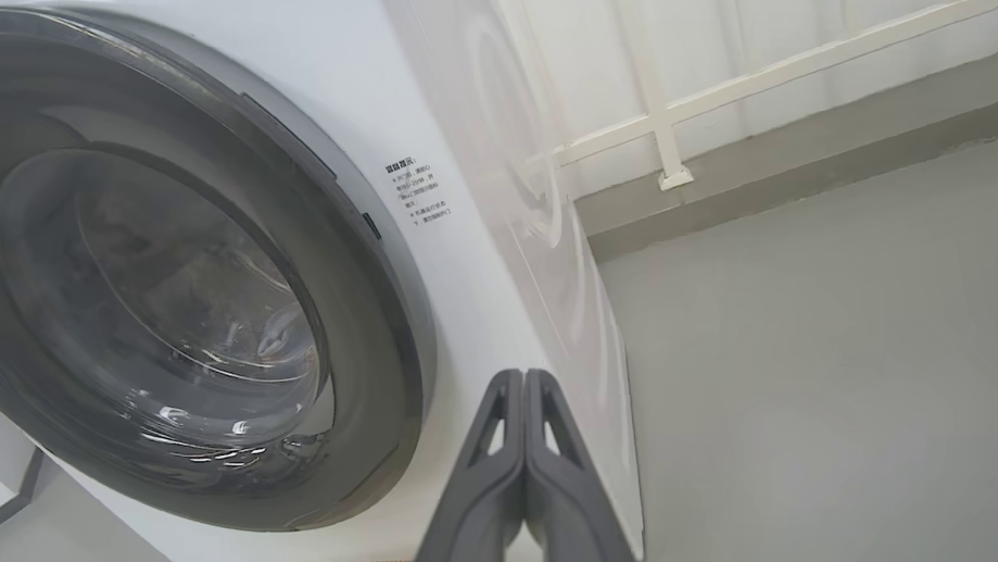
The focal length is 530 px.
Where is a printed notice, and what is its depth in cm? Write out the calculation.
Position in the image: (415, 177)
Opposite edges: (404, 158), (432, 221)
Size in the image = √((432 − 404)² + (221 − 158)²) = 69 px
Actual size ≈ 4.6 cm
Depth = focal length × actual size ÷ size in the image = 530 × 4.6 ÷ 69 = 35.3 cm
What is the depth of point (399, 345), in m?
0.372
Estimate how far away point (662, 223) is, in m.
1.081
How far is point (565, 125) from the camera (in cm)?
113.8
